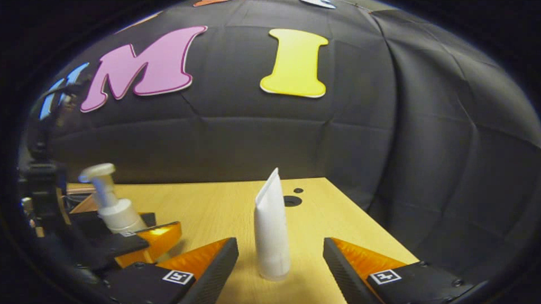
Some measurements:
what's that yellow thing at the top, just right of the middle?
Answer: it's a yellow letter i on the dark backdrop.
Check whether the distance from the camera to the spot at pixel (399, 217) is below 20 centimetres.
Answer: No.
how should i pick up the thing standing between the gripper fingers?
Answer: gently, around its middle
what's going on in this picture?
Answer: a gripper's orange and black fingers are around a white upright object on a wooden table, with another gripper holding something white on the left and colorful letters on a dark cloth behind.
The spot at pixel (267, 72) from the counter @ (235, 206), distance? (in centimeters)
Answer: About 35.4 centimetres.
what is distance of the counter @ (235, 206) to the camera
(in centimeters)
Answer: About 33.6 centimetres.
